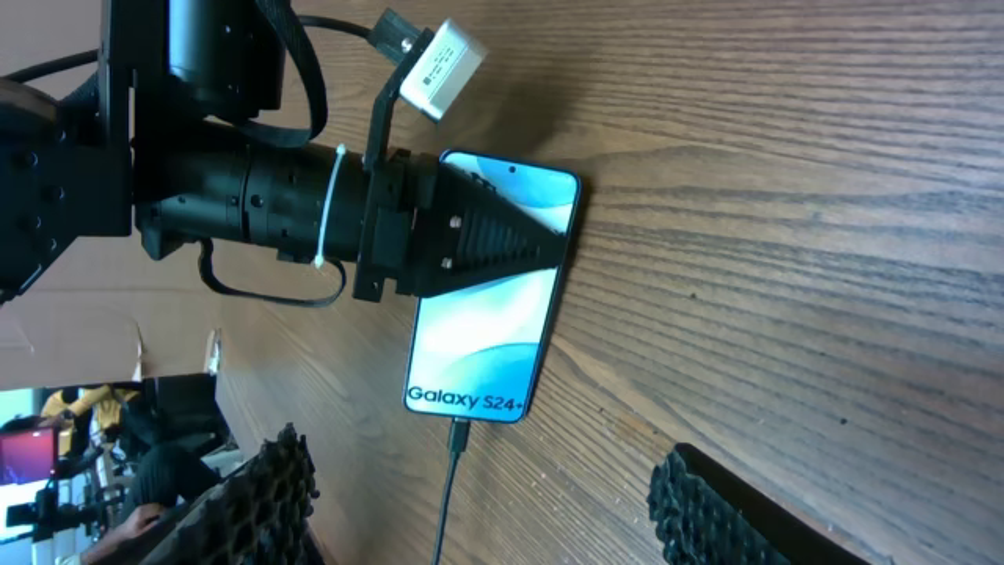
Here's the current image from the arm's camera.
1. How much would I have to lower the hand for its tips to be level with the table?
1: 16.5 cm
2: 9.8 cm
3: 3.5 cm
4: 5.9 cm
1
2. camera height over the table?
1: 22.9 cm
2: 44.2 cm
1
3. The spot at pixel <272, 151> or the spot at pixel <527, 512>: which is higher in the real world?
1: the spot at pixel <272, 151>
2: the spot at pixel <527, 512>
1
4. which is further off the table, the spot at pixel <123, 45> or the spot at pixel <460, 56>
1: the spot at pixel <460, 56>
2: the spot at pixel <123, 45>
2
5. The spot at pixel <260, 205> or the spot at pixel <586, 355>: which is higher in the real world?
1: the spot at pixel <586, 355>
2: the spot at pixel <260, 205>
2
